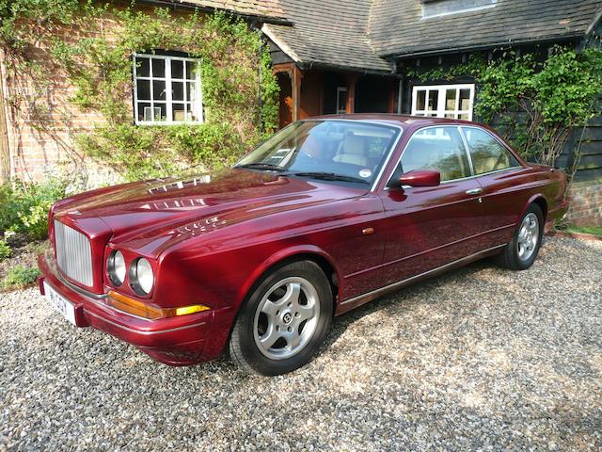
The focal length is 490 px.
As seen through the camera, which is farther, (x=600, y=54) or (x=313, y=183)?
(x=600, y=54)

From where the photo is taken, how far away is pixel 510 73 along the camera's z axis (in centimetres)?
959

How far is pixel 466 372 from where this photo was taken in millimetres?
3209

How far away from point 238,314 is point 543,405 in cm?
185

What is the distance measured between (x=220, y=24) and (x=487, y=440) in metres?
8.88

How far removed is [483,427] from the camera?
8.70 ft

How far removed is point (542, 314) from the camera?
4.22 metres

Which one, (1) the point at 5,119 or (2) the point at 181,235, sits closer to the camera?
(2) the point at 181,235

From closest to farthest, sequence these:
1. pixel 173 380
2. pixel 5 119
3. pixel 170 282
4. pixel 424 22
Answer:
pixel 170 282
pixel 173 380
pixel 5 119
pixel 424 22

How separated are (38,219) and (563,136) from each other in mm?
8664

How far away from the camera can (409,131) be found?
390 centimetres

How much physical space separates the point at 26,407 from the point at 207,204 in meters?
1.53

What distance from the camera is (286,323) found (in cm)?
309

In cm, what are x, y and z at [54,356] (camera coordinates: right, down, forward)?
(-166, 88, 332)

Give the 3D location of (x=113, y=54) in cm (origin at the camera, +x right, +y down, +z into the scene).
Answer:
(-316, -289, 830)

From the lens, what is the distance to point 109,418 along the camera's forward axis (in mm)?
2660

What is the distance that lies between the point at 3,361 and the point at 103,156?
231 inches

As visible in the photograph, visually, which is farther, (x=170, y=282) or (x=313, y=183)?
(x=313, y=183)

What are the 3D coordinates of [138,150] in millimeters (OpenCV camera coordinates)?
(-2908, -1357, 8820)

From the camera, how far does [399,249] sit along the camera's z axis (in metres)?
3.69

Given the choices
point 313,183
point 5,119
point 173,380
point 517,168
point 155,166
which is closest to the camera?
point 173,380

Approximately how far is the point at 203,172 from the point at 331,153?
124 centimetres

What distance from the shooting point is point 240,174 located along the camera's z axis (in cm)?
400
